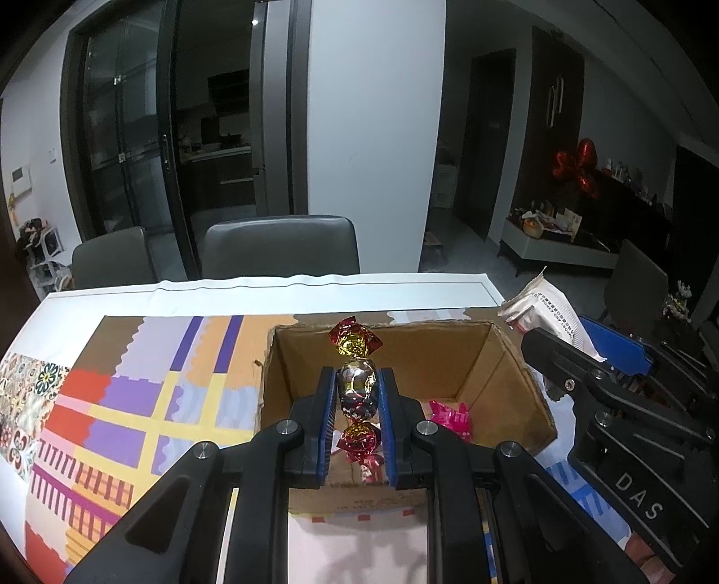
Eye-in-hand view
how much further is the spot at (238, 117) than the spot at (375, 263) from the cam
Around 1.11m deeper.

In this picture, how far from the camera is the spot at (290, 217)?
Depth: 0.61m.

Which is farther away in this picture, the spot at (198, 102) or the spot at (398, 377)?
Farther: the spot at (198, 102)

I'd like the distance from the camera to the spot at (166, 275).
That's 1.50m.

Where along the depth axis is the spot at (548, 268), counting from the camera?
I'd say 2.18m.

